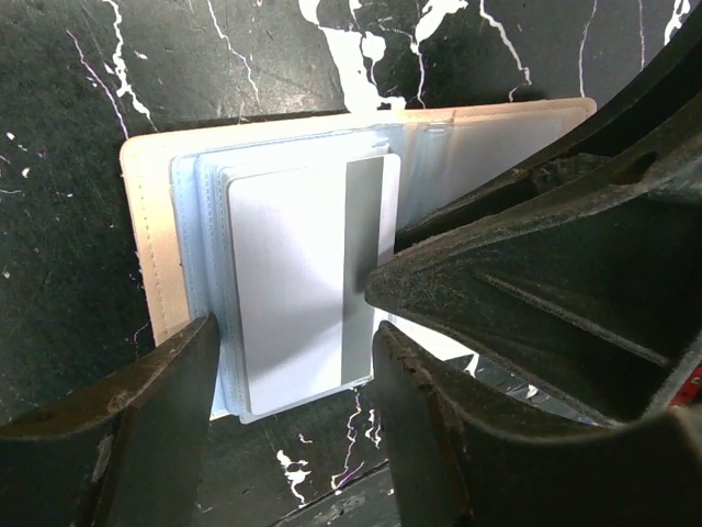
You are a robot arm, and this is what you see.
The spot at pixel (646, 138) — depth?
10.6 centimetres

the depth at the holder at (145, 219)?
12.6 centimetres

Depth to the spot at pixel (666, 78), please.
11.9 centimetres

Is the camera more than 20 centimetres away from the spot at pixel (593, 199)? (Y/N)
N

